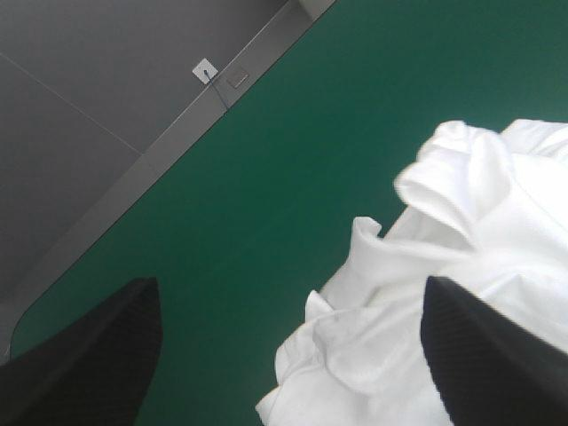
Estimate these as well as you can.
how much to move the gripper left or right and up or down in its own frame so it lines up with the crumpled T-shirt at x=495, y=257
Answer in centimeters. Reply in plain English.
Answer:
It's 11.9 cm right and 5.0 cm down in the gripper's frame.
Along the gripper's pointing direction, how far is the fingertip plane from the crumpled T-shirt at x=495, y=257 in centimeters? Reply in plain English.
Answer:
I'd say 11.9 cm.
